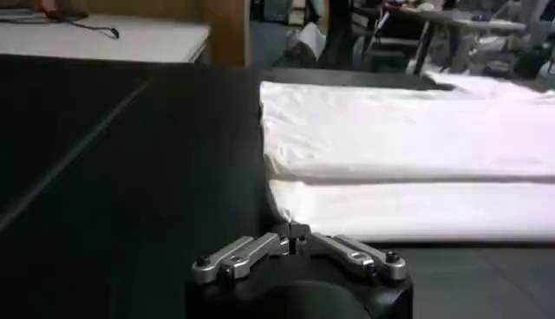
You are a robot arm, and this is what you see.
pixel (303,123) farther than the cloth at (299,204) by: 12.9 cm
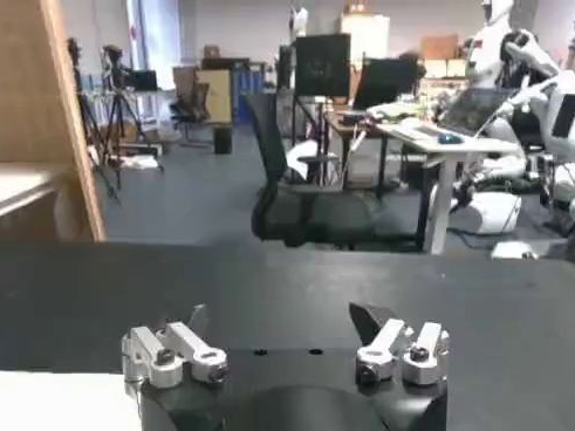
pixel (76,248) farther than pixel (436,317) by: 15.4 cm
